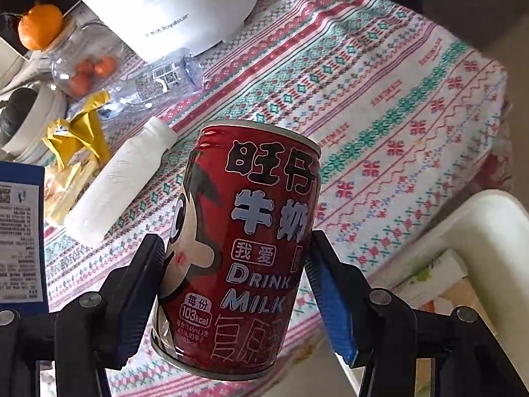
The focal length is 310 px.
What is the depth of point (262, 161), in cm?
9.5
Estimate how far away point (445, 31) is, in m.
0.244
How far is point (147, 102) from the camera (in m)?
0.359
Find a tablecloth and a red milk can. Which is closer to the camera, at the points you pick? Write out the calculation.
Tablecloth: at (384, 108), depth ≈ 25.6 cm
Red milk can: at (241, 254), depth ≈ 8.9 cm
Depths: 8.9 < 25.6
Closer: red milk can
